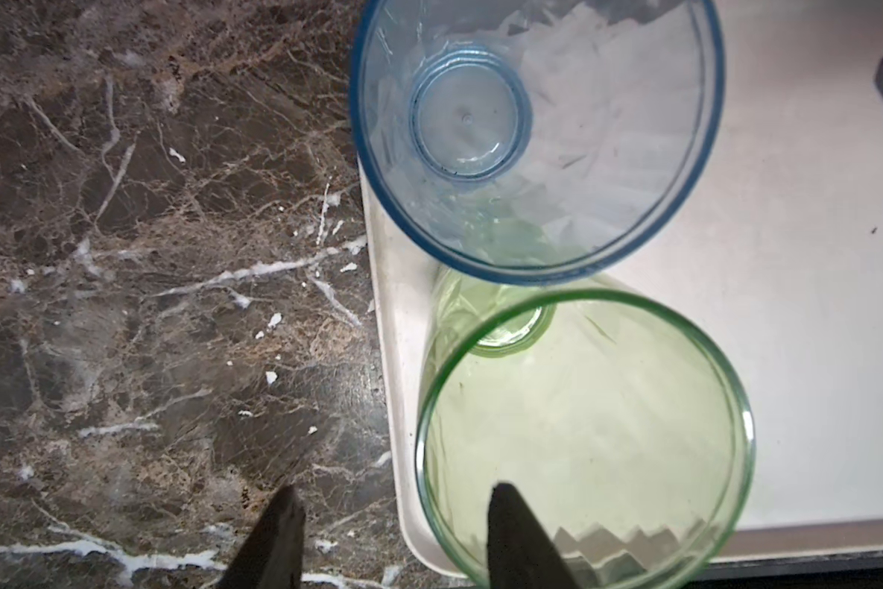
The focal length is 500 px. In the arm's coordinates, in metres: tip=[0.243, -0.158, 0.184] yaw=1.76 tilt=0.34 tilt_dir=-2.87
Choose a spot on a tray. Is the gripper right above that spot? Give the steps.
Tray: at (850, 412)
Going straight down, the gripper lands at: (394, 285)
Gap right in the picture ≈ 0.240 m
Gap up in the picture ≈ -0.064 m
Picture right, in the arm's axes = (cos(yaw), sin(yaw)) = (cos(1.76), sin(1.76)) = (-0.188, 0.982)
Picture up, in the arm's axes = (-sin(yaw), cos(yaw)) = (-0.982, -0.188)
Move = gap right × picture right + gap up × picture up = 0.240 × (-0.188, 0.982) + (-0.064) × (-0.982, -0.188) = (0.018, 0.248) m
New position = tip + move = (0.243, -0.158) + (0.018, 0.248) = (0.261, 0.090) m
Length of the move = √(0.018² + 0.248²) = 0.249 m
Lined up (within 0.02 m)? 0.249 ≥ 0.02, so no
